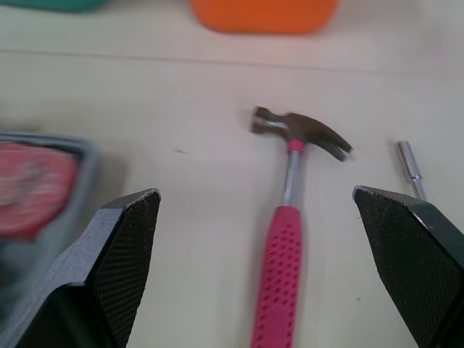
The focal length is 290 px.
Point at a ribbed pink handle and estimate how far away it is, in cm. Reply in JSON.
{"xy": [276, 311], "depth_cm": 14.9}
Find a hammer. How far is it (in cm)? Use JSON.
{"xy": [278, 296], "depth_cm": 15.3}
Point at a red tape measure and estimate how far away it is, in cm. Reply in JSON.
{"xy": [38, 175], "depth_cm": 16.2}
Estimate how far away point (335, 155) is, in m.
0.208
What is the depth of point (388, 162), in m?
0.207
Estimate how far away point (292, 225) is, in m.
0.174
